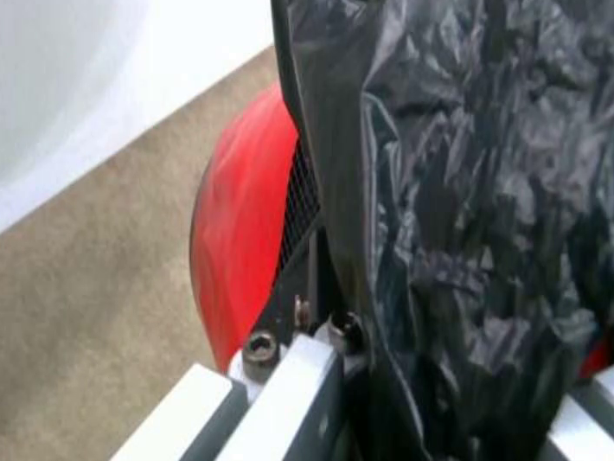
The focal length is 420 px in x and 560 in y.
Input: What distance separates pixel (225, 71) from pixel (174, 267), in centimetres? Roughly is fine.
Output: 30 cm
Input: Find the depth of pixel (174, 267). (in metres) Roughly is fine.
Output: 0.58 m
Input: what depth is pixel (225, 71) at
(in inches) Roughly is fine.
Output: 29 in
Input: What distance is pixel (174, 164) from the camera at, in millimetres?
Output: 642 mm
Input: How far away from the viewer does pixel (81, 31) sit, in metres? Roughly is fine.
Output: 0.37 m
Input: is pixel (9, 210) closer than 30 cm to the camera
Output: No
